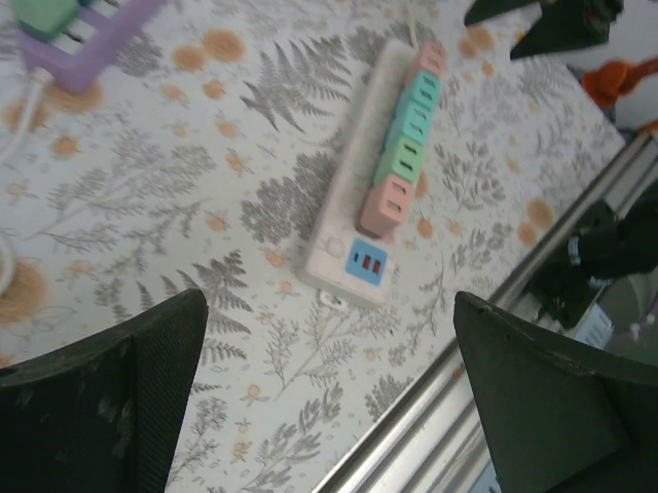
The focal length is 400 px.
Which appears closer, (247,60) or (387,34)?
(247,60)

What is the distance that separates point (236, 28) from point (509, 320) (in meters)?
0.421

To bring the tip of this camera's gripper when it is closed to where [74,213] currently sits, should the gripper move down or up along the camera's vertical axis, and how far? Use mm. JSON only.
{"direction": "up", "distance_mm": 45}

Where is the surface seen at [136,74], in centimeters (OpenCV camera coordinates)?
(-17.1, -15.7, 36.2)

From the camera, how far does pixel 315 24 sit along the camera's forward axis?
0.456m

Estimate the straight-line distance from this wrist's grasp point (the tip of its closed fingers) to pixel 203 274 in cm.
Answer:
20.7

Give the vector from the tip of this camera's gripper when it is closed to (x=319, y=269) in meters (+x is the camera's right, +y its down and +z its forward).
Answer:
(-0.006, 0.000, 0.187)

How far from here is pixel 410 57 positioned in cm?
45.1

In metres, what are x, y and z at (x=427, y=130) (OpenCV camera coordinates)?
(0.092, -0.105, 0.362)

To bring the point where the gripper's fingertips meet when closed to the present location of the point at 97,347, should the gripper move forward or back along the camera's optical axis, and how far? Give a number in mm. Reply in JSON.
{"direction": "back", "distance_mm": 61}

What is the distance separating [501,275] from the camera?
0.440 meters

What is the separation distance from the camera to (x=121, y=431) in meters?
0.089

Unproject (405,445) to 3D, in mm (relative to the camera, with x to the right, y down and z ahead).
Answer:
(70, 171, 346)

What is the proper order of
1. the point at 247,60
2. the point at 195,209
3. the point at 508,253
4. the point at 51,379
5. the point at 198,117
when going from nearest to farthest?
the point at 51,379
the point at 195,209
the point at 198,117
the point at 247,60
the point at 508,253

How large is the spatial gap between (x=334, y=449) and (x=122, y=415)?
0.271 m

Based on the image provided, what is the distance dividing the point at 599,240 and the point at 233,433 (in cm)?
42.2

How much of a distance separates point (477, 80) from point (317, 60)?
226 millimetres

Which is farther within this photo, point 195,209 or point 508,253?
point 508,253

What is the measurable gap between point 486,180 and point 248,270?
307 millimetres

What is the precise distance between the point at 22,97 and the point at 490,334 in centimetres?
38.7

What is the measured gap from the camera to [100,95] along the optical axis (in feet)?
1.131

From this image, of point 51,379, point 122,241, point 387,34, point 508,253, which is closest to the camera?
point 51,379

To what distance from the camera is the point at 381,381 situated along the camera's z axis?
355 millimetres

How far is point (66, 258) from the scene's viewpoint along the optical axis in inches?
11.73

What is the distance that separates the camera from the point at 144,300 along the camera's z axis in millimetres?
308

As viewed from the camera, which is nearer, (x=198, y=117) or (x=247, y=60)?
(x=198, y=117)

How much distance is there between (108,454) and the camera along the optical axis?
0.274ft
